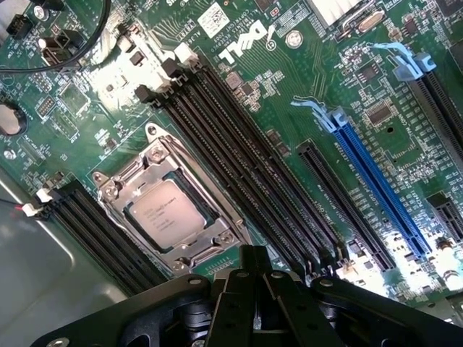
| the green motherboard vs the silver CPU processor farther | silver CPU processor |
